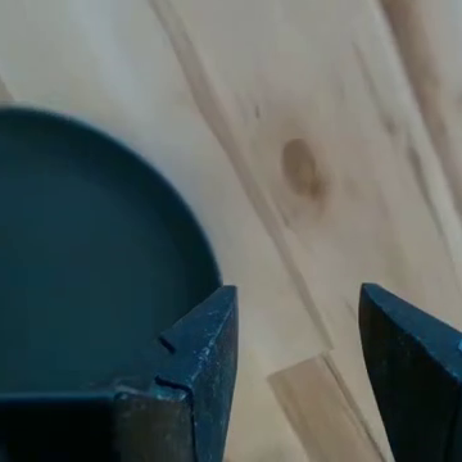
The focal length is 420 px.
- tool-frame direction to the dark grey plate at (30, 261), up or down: down
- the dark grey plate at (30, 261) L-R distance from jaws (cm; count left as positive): 13.6
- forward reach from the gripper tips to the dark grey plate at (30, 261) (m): 0.107
